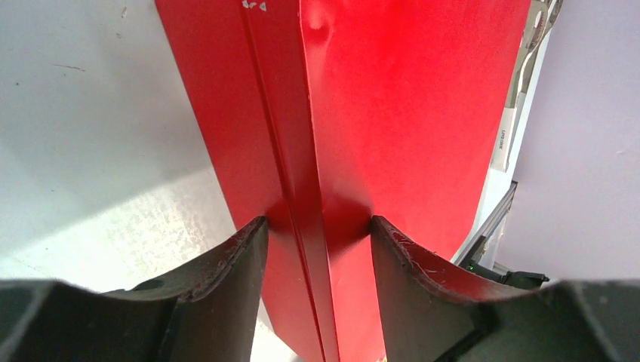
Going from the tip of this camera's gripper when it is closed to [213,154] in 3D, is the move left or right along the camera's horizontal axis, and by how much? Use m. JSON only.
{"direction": "left", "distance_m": 0.048}

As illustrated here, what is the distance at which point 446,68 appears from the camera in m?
0.159

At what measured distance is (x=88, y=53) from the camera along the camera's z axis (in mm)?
111

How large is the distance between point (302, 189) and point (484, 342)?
77 millimetres

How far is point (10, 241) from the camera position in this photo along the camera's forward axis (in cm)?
11.1

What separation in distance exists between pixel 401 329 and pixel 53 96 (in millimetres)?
134

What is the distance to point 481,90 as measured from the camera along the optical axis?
207 mm

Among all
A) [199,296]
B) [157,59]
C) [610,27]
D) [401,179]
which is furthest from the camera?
[610,27]

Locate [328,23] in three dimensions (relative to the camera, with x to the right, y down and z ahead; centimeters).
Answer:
(0.2, -4.4, 9.0)

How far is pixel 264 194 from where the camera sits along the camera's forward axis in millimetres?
135

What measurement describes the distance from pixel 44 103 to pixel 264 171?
0.075 metres

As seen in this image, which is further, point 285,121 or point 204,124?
point 204,124

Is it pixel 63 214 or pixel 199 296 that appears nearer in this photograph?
pixel 199 296

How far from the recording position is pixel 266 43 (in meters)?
0.092

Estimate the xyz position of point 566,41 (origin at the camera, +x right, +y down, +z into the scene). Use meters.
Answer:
(0.468, -0.268, 0.616)

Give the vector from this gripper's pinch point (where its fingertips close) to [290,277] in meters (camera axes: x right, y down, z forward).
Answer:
(-0.014, 0.030, 0.012)

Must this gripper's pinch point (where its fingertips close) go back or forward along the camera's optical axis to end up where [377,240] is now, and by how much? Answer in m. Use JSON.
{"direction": "back", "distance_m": 0.021}

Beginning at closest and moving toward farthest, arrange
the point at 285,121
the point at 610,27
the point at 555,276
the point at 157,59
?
the point at 285,121 → the point at 157,59 → the point at 610,27 → the point at 555,276

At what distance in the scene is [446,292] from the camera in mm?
62

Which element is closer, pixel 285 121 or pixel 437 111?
pixel 285 121

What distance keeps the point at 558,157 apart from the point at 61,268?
2.855 feet

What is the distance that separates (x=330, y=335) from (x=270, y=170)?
0.321 ft

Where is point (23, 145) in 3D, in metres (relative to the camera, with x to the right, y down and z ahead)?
(-0.098, -0.012, 0.106)

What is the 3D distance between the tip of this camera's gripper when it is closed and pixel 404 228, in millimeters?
60

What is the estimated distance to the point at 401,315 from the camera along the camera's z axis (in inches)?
3.61

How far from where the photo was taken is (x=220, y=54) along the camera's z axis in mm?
108

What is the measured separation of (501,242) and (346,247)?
3.062 ft
